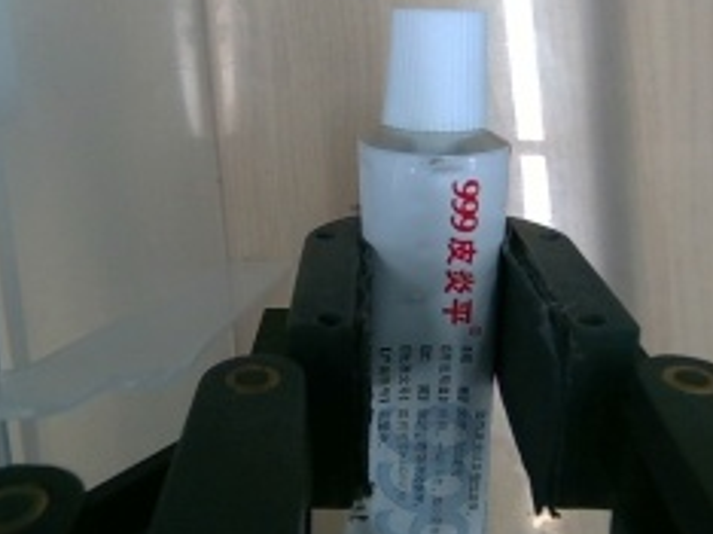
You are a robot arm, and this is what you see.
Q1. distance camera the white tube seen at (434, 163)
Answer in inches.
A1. The depth is 3.4in.

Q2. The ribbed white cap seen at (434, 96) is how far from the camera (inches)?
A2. About 3.6in.

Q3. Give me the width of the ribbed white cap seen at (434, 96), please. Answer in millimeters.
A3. It measures about 14mm.

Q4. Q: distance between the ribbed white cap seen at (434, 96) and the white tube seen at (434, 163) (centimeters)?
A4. I'd say 1.1cm.

